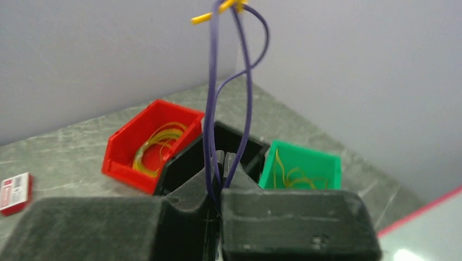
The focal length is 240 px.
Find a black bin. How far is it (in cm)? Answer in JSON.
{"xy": [185, 164], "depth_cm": 41.1}
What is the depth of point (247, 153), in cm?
44.9
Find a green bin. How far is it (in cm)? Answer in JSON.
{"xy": [301, 168], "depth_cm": 43.8}
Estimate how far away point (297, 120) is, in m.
0.610
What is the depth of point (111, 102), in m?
0.602
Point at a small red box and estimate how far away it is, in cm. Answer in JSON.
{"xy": [162, 112], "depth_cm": 51.3}
